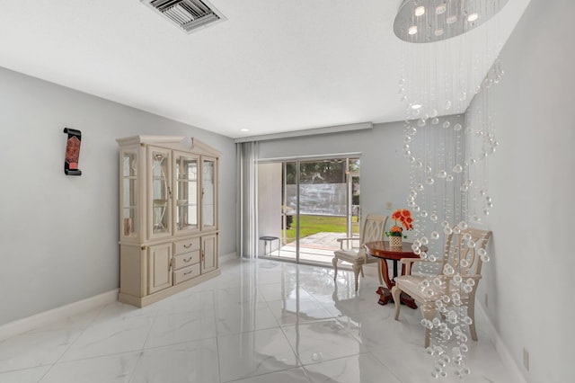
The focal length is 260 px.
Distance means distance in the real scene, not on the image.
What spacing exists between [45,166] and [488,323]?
4772mm

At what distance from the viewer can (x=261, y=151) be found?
17.8 ft

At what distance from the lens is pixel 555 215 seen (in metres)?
1.36

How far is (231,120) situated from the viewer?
4.21 metres

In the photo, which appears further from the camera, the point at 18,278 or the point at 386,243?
the point at 386,243

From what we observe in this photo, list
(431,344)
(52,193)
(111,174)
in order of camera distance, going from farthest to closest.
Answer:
(111,174) → (52,193) → (431,344)

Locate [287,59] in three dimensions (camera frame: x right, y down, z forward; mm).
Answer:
(4, -1171, 2297)

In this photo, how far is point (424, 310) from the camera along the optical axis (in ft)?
7.48

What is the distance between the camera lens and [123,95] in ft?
10.3

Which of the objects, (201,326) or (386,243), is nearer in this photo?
(201,326)

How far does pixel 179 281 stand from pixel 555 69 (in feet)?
13.7

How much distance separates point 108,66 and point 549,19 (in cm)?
328

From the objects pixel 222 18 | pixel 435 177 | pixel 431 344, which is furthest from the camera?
pixel 435 177

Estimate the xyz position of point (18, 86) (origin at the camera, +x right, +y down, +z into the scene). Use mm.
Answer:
(-2643, -1028, 2535)

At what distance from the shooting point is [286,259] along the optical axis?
17.3 feet

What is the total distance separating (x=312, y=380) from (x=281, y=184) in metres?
3.80

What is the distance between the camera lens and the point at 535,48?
5.22 feet

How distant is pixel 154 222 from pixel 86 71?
5.95ft

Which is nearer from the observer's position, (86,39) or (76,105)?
(86,39)

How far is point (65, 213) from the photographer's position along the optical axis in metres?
2.86

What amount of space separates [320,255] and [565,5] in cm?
453

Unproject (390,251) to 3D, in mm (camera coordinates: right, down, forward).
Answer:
(1202, 698, 3016)

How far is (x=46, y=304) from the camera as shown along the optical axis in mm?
2711
